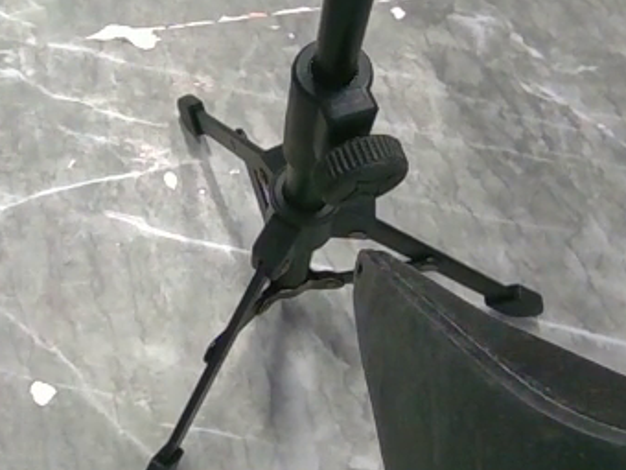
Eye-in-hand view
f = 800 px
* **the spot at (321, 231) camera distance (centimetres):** 26
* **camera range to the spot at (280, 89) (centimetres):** 38
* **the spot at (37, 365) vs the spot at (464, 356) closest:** spot at (464, 356)
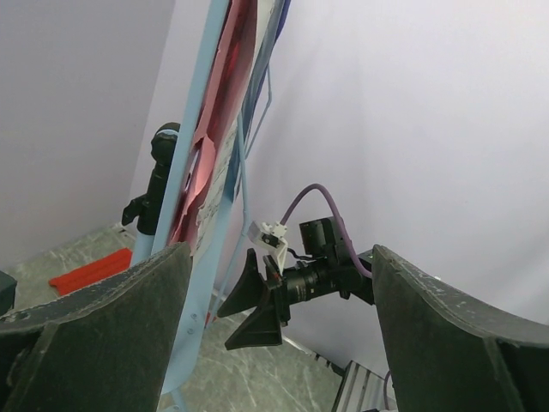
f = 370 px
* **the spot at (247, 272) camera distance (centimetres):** 60
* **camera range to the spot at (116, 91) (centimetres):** 79
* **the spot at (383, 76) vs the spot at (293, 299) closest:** spot at (293, 299)
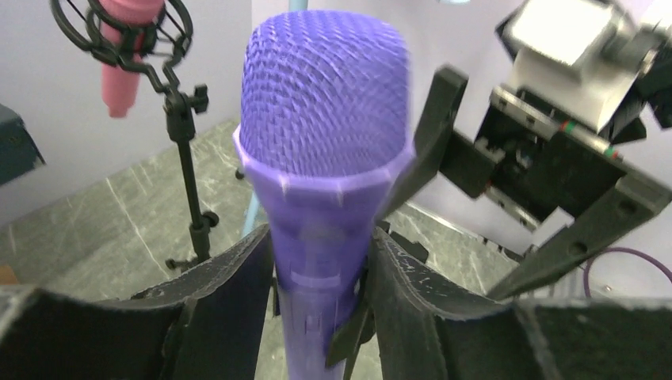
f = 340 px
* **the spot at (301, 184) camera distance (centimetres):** 8
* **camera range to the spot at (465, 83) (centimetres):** 22
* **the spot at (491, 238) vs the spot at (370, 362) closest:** spot at (370, 362)
